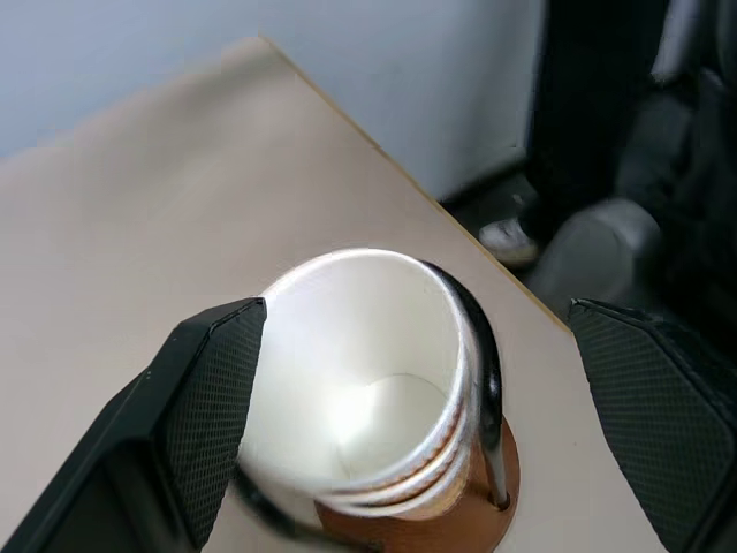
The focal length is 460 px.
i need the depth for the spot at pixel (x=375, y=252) 15.4 centimeters.
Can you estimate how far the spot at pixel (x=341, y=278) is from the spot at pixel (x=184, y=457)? 10.4 centimeters.
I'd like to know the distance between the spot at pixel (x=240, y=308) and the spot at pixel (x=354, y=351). 11.1 centimeters.
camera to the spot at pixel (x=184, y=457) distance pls 6.3 centimeters.
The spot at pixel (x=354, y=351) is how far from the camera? 19.4 centimeters.
